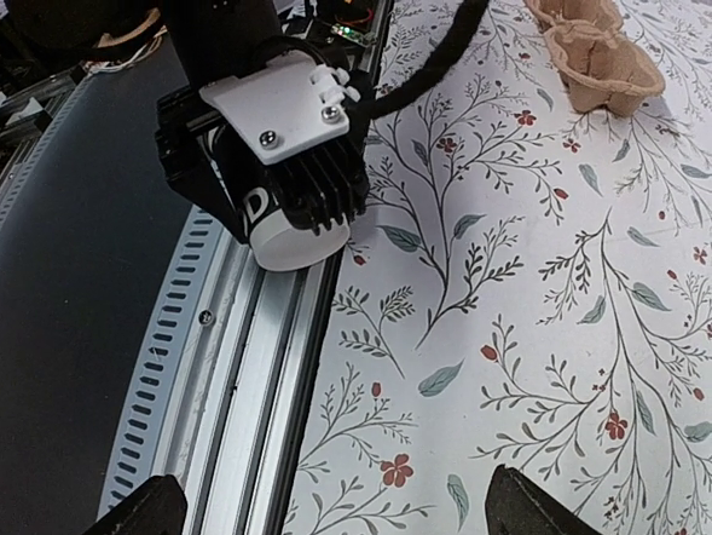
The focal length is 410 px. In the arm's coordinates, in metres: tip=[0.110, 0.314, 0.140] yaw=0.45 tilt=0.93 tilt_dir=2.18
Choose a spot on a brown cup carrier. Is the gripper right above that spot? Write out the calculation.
Brown cup carrier: pixel (595, 47)
Spot straight below the gripper: (384, 488)
Error right in the image ≈ 0.235 m
Error up in the image ≈ 0.319 m
Image right, in the arm's axes = (cos(yaw), sin(yaw)) = (cos(0.45), sin(0.45)) = (0.900, 0.435)
Image up, in the arm's axes = (-sin(yaw), cos(yaw)) = (-0.435, 0.900)
Move = error right × image right + error up × image up = 0.235 × (0.900, 0.435) + 0.319 × (-0.435, 0.900) = (0.073, 0.389) m
Target = tip + move = (0.110, 0.314) + (0.073, 0.389) = (0.183, 0.703) m
Distance to move = √(0.073² + 0.389²) = 0.396 m
Lined up (within 0.02 m)? 0.396 ≥ 0.02, so no
